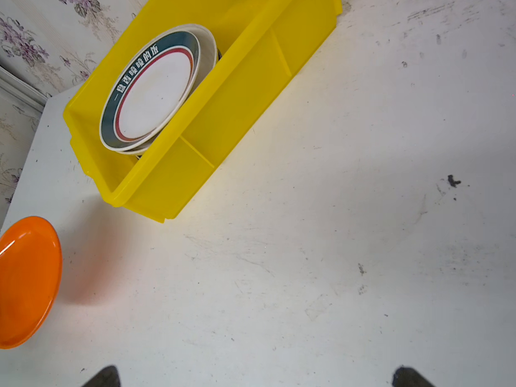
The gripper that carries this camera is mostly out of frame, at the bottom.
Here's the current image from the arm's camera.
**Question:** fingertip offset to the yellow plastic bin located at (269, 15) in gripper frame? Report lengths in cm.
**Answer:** The yellow plastic bin located at (269, 15) is 2.0 centimetres right, 13.5 centimetres up and 28.8 centimetres forward.

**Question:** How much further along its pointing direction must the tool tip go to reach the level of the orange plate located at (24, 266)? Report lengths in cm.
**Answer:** Around 24.8 centimetres to go.

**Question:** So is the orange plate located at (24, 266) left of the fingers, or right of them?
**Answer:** The orange plate located at (24, 266)? left.

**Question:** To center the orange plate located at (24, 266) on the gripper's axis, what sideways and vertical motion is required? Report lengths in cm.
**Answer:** In the tool frame, pointing the fingers straight at the orange plate located at (24, 266) calls for a shift of 30.0 centimetres left and 12.9 centimetres down.

